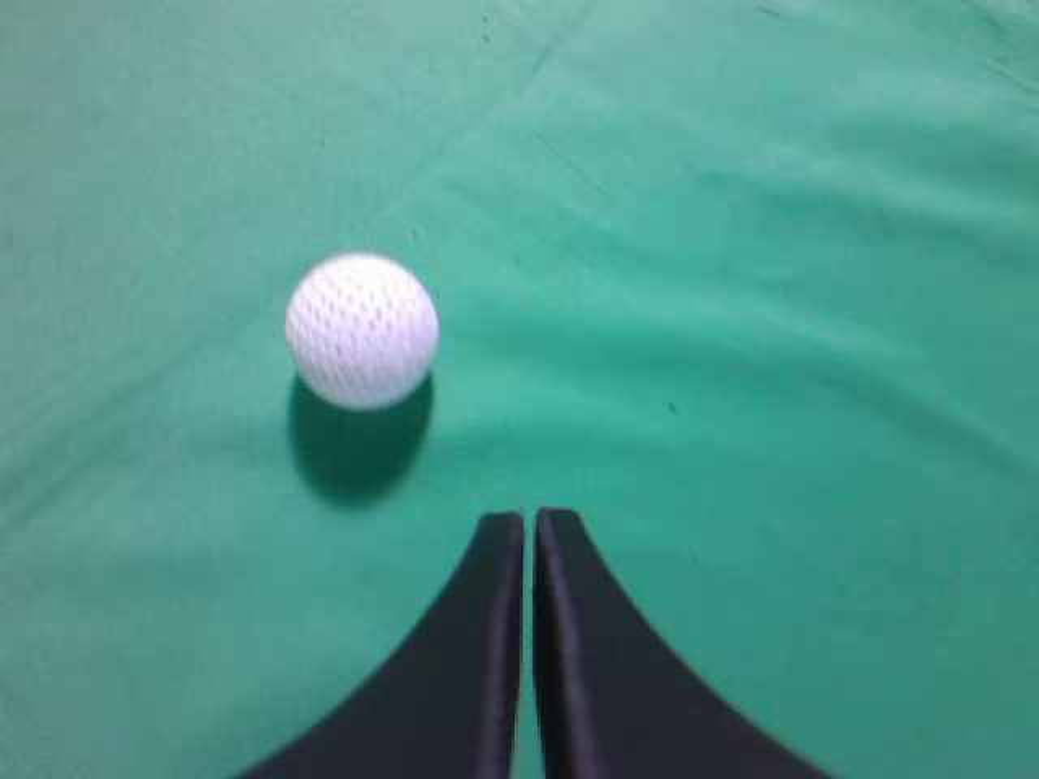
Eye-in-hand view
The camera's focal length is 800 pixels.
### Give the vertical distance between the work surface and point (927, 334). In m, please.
roughly 0.000 metres

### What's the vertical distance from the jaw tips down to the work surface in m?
roughly 0.106 metres

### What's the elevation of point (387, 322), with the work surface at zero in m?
roughly 0.038 metres

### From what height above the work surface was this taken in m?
roughly 0.231 metres

